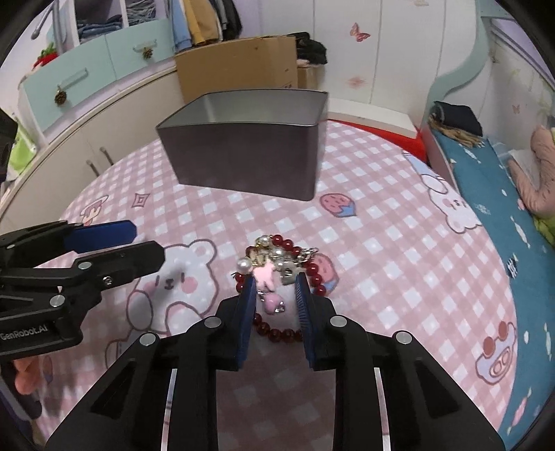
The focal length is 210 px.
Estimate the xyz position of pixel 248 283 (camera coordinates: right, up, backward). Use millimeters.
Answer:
(-13, -28, -111)

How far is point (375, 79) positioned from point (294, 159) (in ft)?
4.586

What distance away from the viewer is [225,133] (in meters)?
0.145

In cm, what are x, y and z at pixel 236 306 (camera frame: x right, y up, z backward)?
(-1.6, -3.3, -9.0)

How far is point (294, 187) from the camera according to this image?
17.1 centimetres

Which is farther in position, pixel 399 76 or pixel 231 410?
pixel 399 76

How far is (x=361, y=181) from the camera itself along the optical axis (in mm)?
191

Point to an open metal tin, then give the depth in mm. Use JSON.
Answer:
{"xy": [250, 156], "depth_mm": 157}

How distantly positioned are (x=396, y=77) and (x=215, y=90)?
43.31 inches

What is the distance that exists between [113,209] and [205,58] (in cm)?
77.3

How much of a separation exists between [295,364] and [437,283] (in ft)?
0.382

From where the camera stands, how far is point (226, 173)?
179 millimetres

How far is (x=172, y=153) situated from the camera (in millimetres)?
176

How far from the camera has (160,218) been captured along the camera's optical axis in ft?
0.595

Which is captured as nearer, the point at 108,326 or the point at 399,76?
the point at 108,326

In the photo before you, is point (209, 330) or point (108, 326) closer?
point (209, 330)

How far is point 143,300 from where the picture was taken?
132mm

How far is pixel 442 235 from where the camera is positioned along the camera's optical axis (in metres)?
0.145
